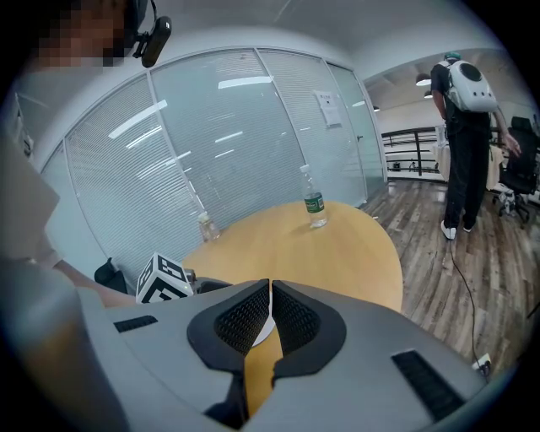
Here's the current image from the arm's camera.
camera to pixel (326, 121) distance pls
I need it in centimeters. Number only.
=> 124.7
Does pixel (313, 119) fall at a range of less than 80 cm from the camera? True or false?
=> false
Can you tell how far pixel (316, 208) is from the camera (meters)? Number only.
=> 0.426
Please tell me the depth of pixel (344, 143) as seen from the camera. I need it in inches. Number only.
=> 56.2
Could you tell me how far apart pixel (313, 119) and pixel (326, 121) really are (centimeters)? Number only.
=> 21.0
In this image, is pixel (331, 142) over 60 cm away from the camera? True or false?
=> true
